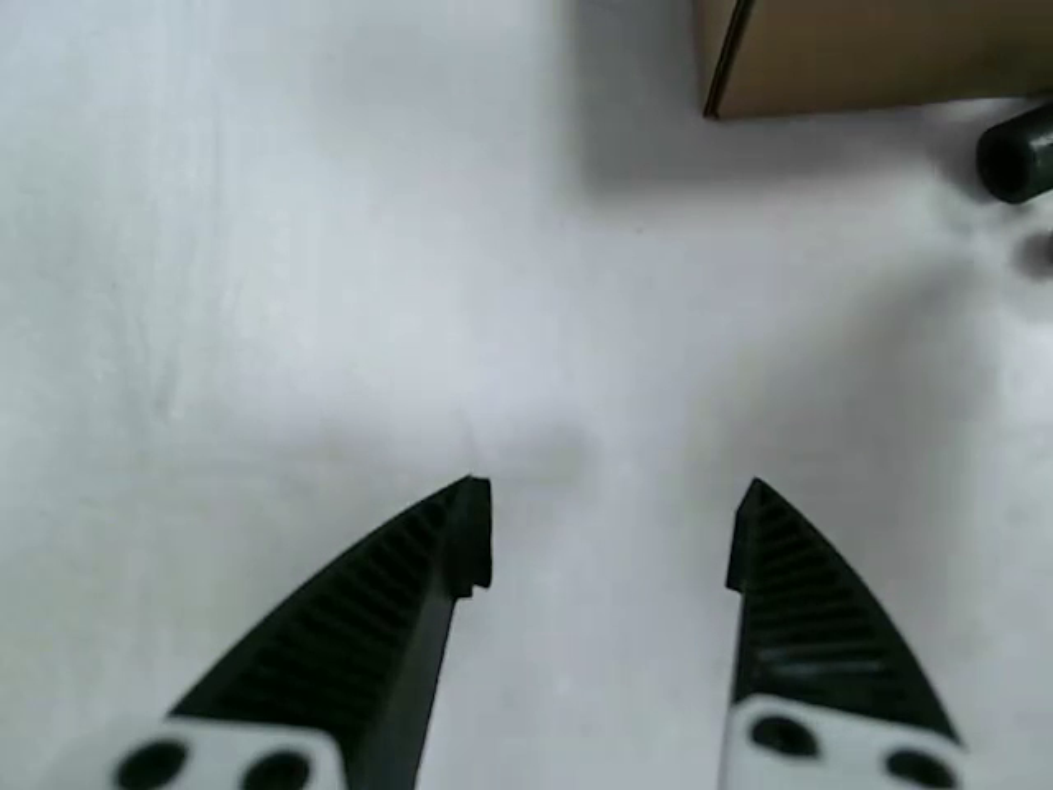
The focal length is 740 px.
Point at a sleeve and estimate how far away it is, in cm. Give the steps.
Location: (1020, 148)
Opposite edges: (1014, 117), (1014, 203)
Span in the image = 203 - 117 = 86 px
True span: about 1.8 cm
Distance = focal length * true span / span in the image = 740 * 1.8 / 86 = 15.5 cm
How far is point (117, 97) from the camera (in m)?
0.196
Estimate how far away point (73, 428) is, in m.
0.179
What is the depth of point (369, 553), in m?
0.111
